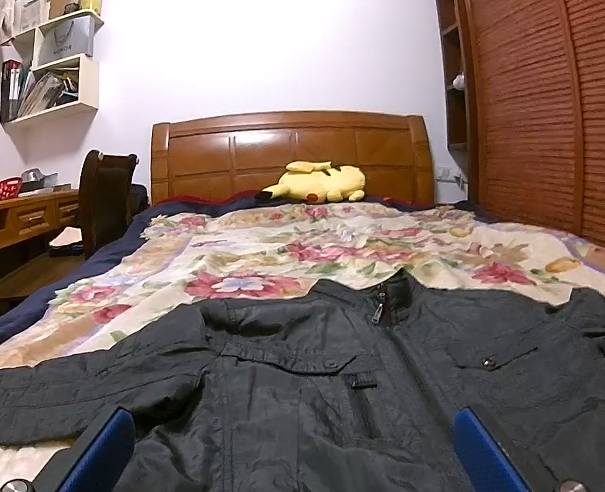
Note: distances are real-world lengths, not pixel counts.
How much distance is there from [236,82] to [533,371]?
6.404 feet

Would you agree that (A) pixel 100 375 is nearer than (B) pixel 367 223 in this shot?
Yes

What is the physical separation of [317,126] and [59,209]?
134.4cm

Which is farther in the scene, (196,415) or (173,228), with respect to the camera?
(173,228)

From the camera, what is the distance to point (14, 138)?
5.482 ft

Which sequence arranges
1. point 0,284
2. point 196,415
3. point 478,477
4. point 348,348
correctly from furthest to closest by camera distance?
1. point 0,284
2. point 348,348
3. point 196,415
4. point 478,477

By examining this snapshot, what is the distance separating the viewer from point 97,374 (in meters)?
0.32

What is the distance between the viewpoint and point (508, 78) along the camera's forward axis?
134.8 centimetres

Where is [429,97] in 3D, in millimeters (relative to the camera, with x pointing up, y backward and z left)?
(875, -2012, -720)

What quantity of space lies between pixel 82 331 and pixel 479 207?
1.68 meters

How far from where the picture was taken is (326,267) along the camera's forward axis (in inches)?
32.12

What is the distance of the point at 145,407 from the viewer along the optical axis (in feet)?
0.87

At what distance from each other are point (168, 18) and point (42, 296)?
1812 millimetres

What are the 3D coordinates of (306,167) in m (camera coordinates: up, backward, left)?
(0.366, -1.752, -0.018)

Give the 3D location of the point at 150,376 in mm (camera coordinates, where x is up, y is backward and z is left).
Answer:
(-114, -310, 137)

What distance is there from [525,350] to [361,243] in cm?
71.7

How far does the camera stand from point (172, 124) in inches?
72.66

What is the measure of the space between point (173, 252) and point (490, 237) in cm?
89.4

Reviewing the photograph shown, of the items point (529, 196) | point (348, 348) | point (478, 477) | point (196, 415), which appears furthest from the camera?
point (529, 196)

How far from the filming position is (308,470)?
0.21 meters

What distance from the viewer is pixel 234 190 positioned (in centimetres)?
183.6

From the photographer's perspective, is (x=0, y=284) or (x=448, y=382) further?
(x=0, y=284)

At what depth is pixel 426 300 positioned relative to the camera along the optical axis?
52.0 cm
